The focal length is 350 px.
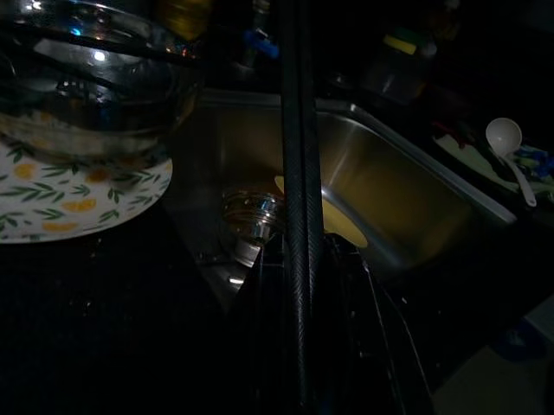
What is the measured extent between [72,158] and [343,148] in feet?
1.80

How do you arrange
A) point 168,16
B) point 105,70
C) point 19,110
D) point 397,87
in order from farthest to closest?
point 397,87 > point 168,16 > point 105,70 > point 19,110

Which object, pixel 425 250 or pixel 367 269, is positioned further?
pixel 425 250

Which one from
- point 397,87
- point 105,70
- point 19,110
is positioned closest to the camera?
point 19,110

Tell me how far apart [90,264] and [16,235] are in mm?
40

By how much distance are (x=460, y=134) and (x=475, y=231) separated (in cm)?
23.4

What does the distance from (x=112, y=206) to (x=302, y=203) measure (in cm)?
17.4

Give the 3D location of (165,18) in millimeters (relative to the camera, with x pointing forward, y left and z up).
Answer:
(491, 155, 262)

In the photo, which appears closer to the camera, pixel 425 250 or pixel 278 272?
pixel 278 272

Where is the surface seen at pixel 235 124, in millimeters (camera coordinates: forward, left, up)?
(569, 65, 131)

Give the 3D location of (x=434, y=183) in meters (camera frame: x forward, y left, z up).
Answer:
(0.619, -0.282, 0.037)

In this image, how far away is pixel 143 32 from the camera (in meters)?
0.30

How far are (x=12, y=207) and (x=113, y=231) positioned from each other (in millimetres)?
57

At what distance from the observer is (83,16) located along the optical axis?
0.28 meters

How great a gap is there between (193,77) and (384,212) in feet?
1.68

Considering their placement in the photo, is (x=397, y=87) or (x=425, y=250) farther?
(x=397, y=87)

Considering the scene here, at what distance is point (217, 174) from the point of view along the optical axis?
24.02 inches

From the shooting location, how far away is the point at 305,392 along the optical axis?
7.9cm

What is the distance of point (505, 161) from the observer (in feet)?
2.12

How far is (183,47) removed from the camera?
0.30 metres

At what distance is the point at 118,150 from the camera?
10.11 inches

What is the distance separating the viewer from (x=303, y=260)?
9.7cm

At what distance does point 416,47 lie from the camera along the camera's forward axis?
755mm
